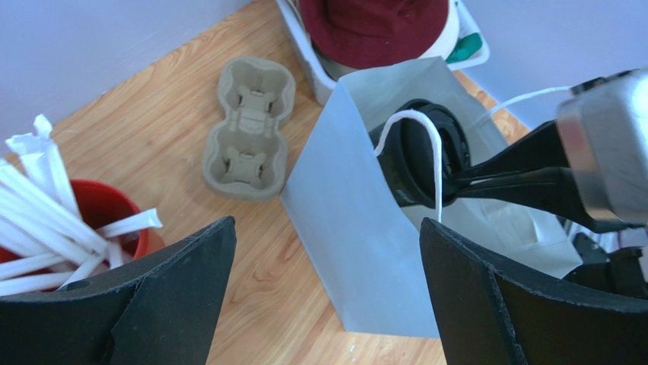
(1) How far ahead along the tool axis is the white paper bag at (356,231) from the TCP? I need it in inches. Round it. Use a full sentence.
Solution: The gripper's remaining advance to be level with the white paper bag at (356,231) is 3 inches.
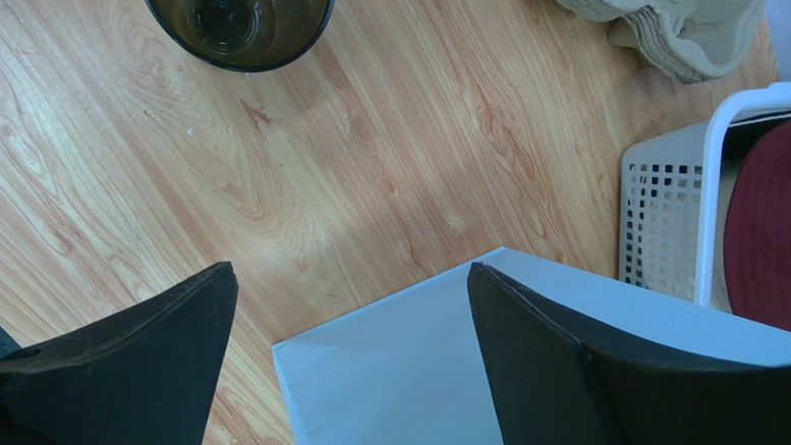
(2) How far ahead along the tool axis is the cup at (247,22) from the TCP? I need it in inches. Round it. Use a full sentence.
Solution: The gripper's remaining advance to be level with the cup at (247,22) is 8 inches.
